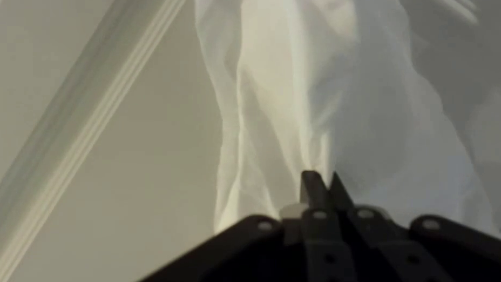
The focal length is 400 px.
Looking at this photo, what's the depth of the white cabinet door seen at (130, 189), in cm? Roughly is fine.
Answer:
about 22 cm
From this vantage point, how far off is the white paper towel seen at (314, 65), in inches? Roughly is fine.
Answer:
about 6 in
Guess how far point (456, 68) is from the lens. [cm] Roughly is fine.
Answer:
about 21 cm
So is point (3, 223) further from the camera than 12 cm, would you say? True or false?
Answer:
true
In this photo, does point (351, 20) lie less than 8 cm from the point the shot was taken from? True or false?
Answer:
false
